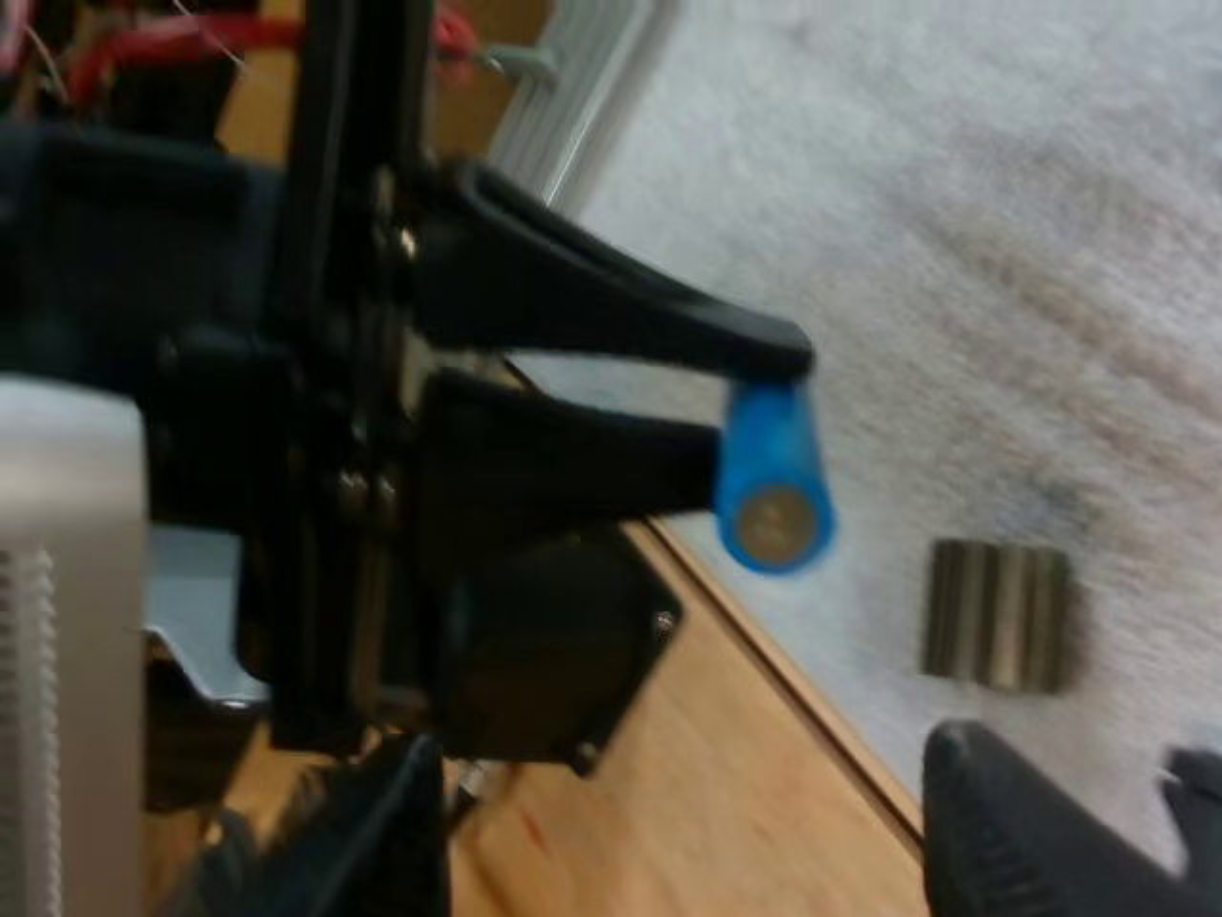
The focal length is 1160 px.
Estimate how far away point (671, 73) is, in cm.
55.2
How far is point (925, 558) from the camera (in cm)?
39.0
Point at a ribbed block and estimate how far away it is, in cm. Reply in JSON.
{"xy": [993, 612], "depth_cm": 33.0}
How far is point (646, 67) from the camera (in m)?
0.569
